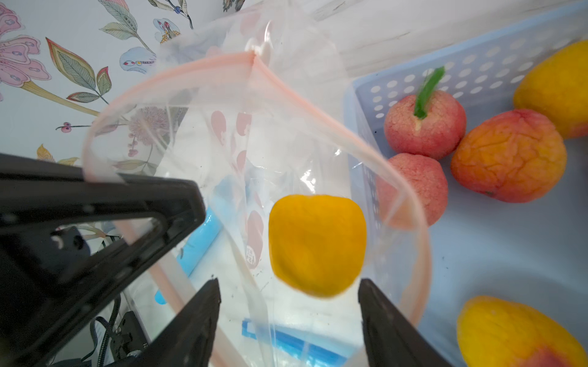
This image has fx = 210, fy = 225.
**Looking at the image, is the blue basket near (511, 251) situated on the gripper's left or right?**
Right.

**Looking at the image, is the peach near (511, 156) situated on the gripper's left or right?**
Right.

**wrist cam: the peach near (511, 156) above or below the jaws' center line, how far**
3.2 cm up.

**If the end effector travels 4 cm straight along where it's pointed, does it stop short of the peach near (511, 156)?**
Yep.

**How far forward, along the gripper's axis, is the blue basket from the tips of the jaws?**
Roughly 6.8 cm.

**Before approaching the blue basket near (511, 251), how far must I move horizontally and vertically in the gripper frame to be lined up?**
18.9 cm right, 4.4 cm down.

